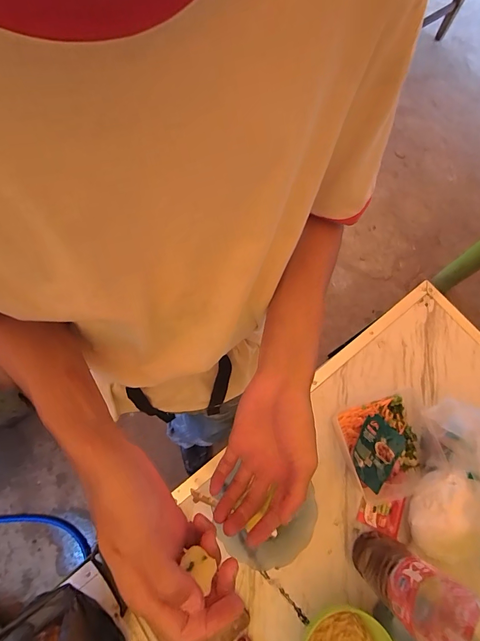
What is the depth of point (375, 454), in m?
0.614
